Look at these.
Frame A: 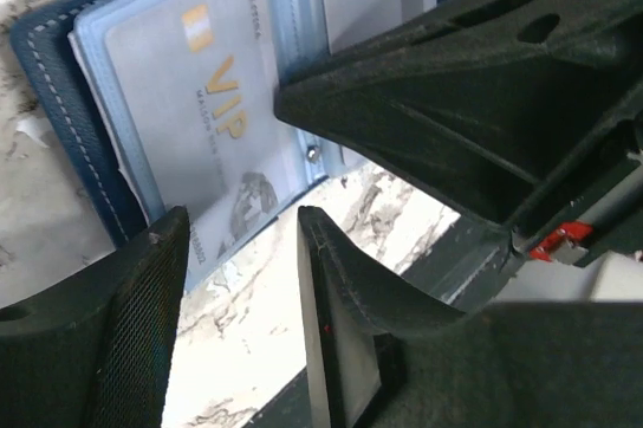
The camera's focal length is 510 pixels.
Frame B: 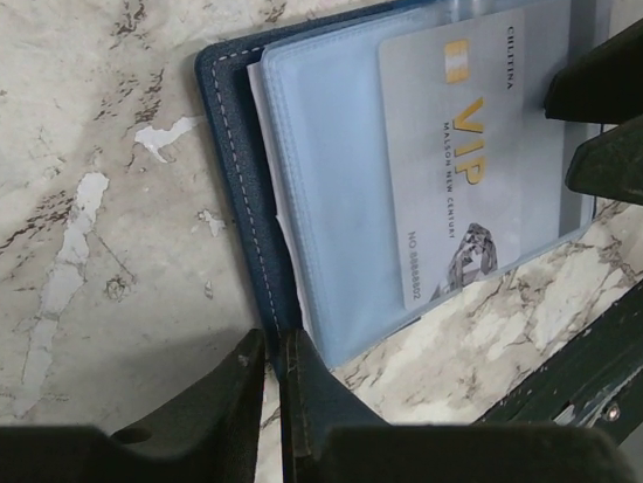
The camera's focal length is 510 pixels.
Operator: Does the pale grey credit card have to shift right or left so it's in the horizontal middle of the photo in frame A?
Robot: right
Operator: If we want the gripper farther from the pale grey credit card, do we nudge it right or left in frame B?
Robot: left
